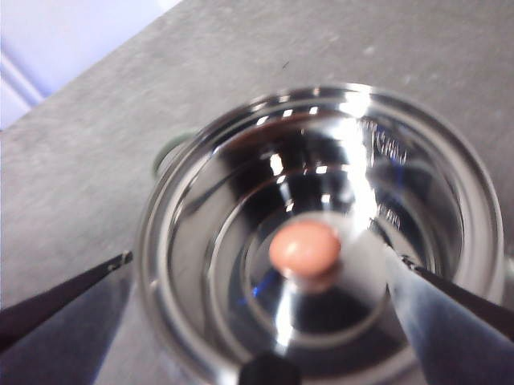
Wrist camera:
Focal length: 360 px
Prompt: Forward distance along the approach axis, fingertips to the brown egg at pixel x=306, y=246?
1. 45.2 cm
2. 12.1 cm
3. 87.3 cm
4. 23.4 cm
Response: 2

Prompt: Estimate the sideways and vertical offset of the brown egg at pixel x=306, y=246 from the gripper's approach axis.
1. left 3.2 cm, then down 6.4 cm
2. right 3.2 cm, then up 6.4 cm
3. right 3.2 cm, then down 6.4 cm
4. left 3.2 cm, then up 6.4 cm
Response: 3

